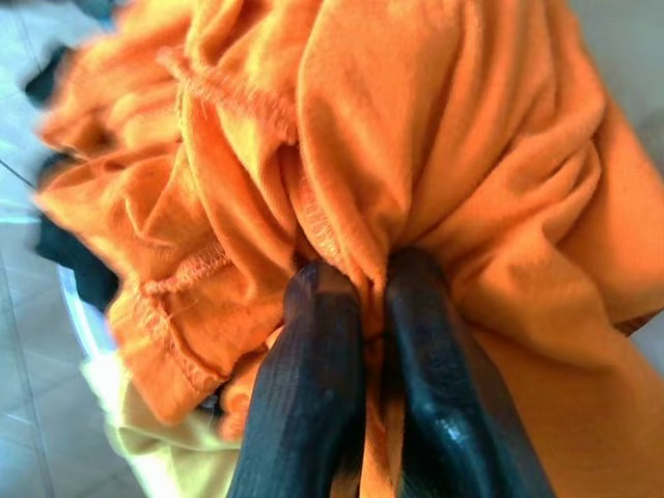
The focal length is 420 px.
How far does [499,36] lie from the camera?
0.087m

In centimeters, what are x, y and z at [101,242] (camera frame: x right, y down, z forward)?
(-6.1, -0.1, 11.0)

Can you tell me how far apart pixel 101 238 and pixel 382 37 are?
85 millimetres

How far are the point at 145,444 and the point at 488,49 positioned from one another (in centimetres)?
15.7

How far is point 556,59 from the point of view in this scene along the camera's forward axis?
97 millimetres

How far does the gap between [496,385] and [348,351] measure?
0.021 meters

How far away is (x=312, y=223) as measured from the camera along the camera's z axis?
8.4 cm

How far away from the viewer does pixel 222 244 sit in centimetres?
9.9

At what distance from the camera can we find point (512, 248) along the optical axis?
0.087m

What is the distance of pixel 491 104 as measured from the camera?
0.283ft

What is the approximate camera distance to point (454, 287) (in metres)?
0.091

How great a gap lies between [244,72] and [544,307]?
0.250ft

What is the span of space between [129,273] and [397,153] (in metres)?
0.076

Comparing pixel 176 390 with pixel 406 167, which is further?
pixel 176 390

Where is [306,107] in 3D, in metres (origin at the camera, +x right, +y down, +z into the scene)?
(-0.005, -0.025, 0.078)

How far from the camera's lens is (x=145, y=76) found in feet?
0.436

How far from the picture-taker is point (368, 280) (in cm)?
8.0

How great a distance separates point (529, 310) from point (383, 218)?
34mm

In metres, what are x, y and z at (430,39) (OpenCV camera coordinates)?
(0.019, -0.039, 0.081)
